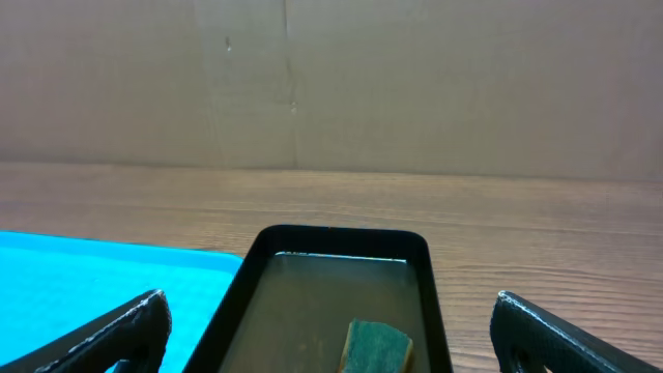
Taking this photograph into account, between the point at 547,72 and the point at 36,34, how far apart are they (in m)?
0.87

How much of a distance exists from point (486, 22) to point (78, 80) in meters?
0.72

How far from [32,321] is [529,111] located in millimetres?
702

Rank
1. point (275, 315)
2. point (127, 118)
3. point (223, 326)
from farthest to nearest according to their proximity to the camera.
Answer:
point (127, 118)
point (275, 315)
point (223, 326)

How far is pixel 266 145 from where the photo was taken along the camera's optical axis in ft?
2.09

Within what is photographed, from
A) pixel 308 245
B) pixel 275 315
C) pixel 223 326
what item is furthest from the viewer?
pixel 308 245

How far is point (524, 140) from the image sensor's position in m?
0.57

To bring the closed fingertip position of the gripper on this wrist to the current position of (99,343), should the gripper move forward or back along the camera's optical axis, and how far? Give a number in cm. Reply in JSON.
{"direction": "back", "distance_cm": 2.7}

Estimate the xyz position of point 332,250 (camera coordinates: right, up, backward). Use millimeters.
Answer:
(4, -76, -394)

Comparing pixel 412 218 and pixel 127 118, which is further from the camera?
pixel 127 118

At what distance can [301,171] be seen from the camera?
0.64 metres

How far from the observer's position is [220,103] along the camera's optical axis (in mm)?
610

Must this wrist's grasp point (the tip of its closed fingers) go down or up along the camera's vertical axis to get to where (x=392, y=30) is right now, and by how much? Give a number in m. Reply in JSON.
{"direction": "up", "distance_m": 0.275}

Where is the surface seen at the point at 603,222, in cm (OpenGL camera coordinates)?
(37.9, -5.1, -45.9)

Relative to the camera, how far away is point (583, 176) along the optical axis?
58.2 cm

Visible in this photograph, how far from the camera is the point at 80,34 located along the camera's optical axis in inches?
23.10

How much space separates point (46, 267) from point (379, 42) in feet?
1.79

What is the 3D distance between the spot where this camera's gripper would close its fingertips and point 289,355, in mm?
219

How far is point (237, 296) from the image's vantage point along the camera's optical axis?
12.52 inches

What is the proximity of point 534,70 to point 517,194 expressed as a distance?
0.638ft

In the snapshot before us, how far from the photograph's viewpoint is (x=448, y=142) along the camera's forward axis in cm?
58.9

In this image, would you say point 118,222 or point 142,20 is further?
point 142,20

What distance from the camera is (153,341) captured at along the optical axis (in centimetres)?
8.7

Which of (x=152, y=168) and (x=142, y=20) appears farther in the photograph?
(x=152, y=168)

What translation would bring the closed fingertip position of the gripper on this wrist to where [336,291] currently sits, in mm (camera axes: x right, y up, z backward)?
(8, -75, -254)

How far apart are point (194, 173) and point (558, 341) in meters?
0.66

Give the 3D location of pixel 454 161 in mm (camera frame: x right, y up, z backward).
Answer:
(226, 43, -603)
